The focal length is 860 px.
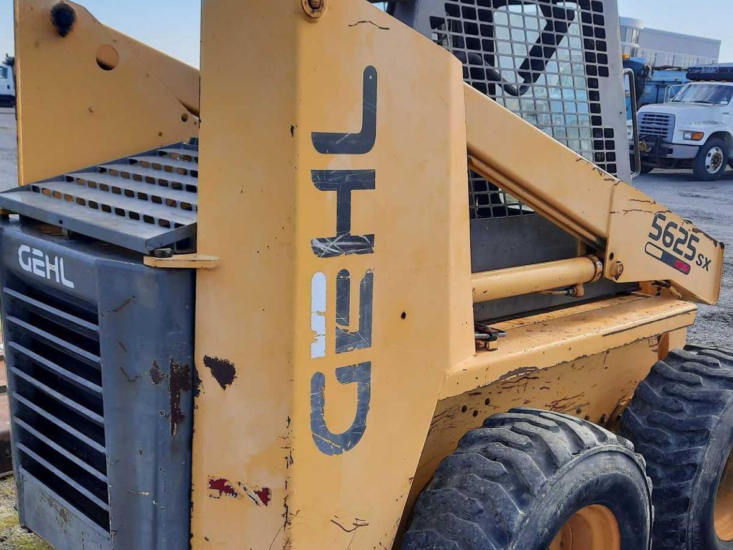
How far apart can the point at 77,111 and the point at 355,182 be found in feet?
4.60

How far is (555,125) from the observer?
3.33m

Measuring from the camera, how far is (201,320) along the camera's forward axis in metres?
2.29

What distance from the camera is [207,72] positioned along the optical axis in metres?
2.21

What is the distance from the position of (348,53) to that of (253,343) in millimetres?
756

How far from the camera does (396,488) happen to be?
245cm

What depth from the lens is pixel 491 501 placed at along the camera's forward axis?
2.38 m

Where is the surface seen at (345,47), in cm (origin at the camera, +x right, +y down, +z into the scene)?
(-5, -55, 215)

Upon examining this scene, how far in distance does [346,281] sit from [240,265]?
27 cm

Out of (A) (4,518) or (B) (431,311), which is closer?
(B) (431,311)

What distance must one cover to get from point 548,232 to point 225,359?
1522mm

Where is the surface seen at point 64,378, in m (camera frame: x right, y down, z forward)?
(-0.94, 0.33, 2.71)

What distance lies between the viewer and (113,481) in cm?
243

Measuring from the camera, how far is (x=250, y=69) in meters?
2.14

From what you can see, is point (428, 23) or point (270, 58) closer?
point (270, 58)

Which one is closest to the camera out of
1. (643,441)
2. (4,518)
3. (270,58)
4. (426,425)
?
(270,58)

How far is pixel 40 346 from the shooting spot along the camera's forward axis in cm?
290

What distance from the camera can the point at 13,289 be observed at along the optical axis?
9.56 feet

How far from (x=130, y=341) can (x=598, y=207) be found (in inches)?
67.8

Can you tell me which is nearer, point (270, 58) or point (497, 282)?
point (270, 58)

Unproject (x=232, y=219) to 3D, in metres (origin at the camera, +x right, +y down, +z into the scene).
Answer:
(-0.34, -0.14, 2.21)

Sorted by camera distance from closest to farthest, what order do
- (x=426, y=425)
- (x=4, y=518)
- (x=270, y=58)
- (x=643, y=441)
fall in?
(x=270, y=58) < (x=426, y=425) < (x=643, y=441) < (x=4, y=518)

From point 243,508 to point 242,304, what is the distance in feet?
1.82
